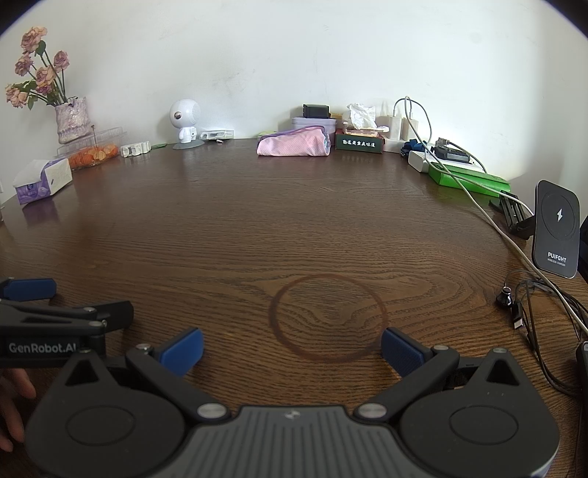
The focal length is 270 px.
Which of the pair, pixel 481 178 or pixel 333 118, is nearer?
pixel 481 178

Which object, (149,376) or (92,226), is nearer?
(149,376)

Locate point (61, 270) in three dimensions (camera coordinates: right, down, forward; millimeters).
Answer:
(-242, 4, 207)

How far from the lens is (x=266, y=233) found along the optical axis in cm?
25.4

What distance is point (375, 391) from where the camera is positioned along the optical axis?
0.423ft

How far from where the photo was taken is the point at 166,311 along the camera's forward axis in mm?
173

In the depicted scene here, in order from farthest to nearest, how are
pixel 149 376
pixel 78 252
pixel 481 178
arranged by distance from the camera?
pixel 481 178 > pixel 78 252 > pixel 149 376

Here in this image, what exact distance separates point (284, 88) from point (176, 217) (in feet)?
1.626

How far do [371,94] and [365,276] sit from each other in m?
0.557

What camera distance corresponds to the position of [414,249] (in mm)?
236

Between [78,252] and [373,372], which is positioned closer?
[373,372]

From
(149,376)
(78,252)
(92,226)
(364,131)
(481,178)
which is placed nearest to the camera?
(149,376)

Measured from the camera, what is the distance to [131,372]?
71 mm

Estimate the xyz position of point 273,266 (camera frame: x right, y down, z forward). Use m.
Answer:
(-0.017, -0.001, 0.214)

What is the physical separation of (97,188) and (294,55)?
534 mm

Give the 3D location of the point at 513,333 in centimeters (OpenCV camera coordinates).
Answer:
(16.0, 4.9, 15.1)

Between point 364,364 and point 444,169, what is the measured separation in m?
0.373

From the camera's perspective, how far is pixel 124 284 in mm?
194

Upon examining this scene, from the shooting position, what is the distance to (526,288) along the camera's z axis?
0.185 metres

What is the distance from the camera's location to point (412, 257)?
0.226m

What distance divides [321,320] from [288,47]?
2.164 feet

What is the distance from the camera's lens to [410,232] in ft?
0.855

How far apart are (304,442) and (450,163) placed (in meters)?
0.516
